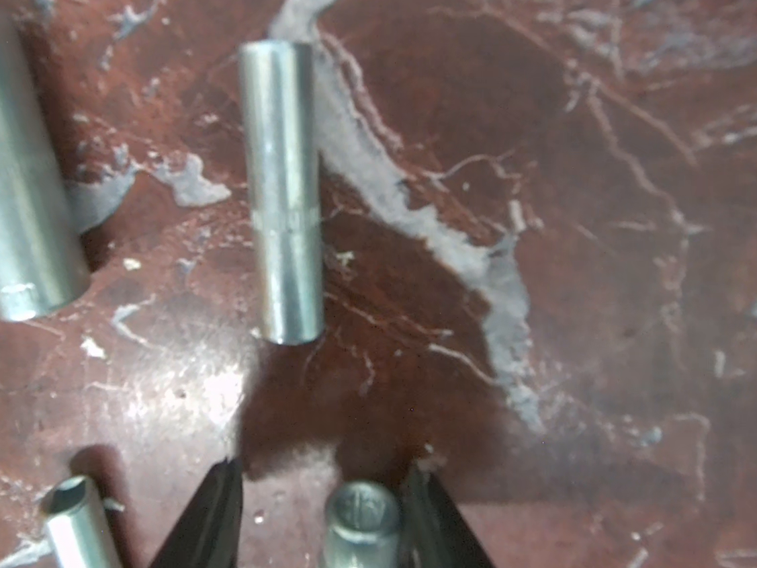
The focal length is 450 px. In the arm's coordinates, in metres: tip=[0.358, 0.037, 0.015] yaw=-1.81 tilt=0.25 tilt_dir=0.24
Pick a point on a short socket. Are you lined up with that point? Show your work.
Short socket: at (361, 528)
Going straight down, the gripper lands at: (322, 468)
Error right in the picture: about 0.010 m
Error up in the picture: about -0.006 m
Picture right, in the arm's axes = (cos(yaw), sin(yaw)) = (cos(-1.81), sin(-1.81)) = (-0.237, -0.972)
Picture up, in the arm's axes = (-sin(yaw), cos(yaw)) = (0.972, -0.237)
Move = error right * picture right + error up * picture up = 0.010 * (-0.237, -0.972) + (-0.006) * (0.972, -0.237) = (-0.008, -0.008) m
Target = tip + move = (0.358, 0.037) + (-0.008, -0.008) = (0.350, 0.029) m
Length of the move = sqrt((-0.008)^2 + (-0.008)^2) = 0.011 m
Lined up (within 0.02 m)? 0.011 < 0.02, so yes
